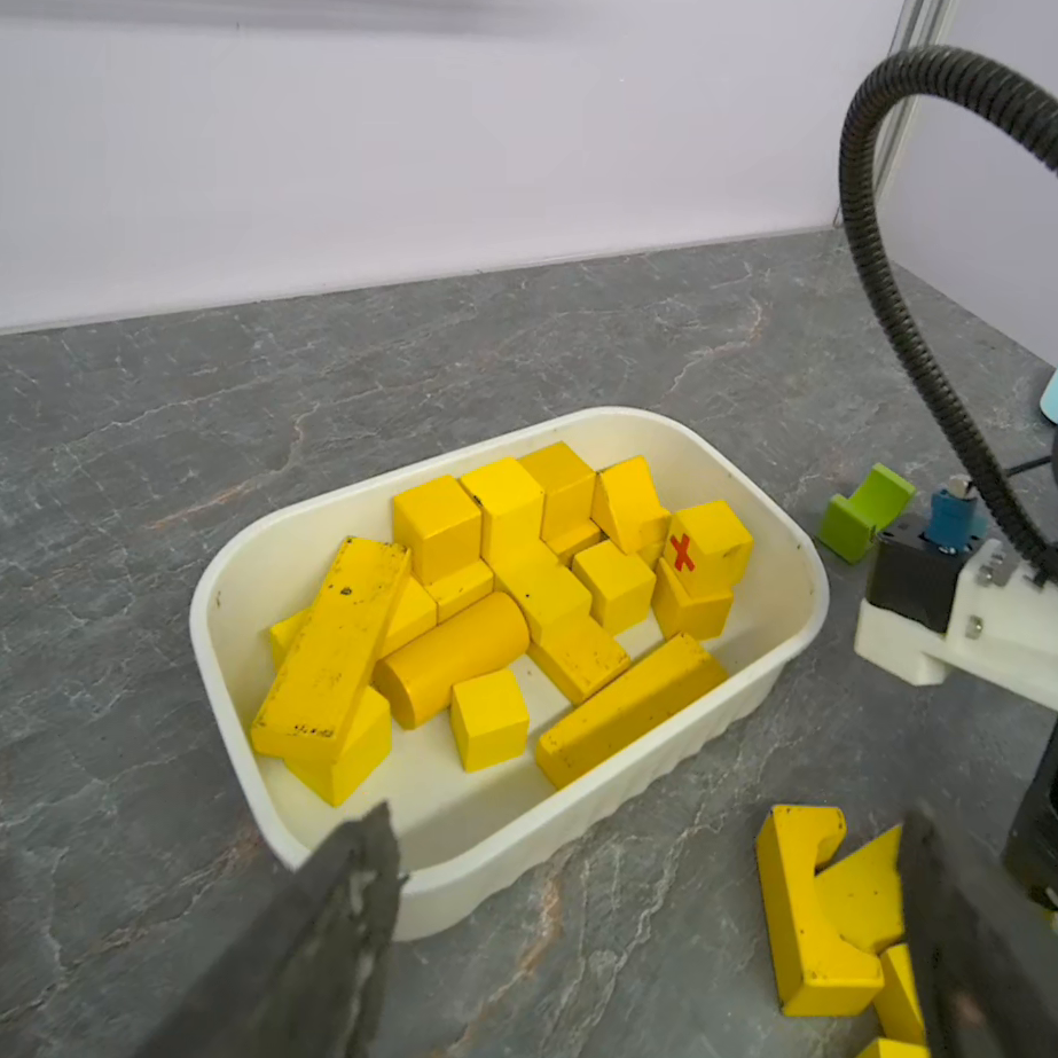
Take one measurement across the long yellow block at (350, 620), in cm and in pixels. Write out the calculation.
Physical size ≈ 8.9 cm
Edge pixels: (285, 759), (387, 544)
Size in pixels = sqrt((387 - 285)^2 + (759 - 544)^2) = 238 px
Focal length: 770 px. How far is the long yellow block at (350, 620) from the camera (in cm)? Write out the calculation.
Distance from the camera = focal length * physical size / size in pixels = 770 * 8.9 / 238 = 28.8 cm
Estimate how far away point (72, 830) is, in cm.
27.8
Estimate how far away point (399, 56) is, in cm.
56.2
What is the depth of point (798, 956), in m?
0.265
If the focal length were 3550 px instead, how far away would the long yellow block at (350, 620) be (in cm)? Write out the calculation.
Distance from the camera = focal length * physical size / size in pixels = 3550 * 8.9 / 238 = 132.8 cm
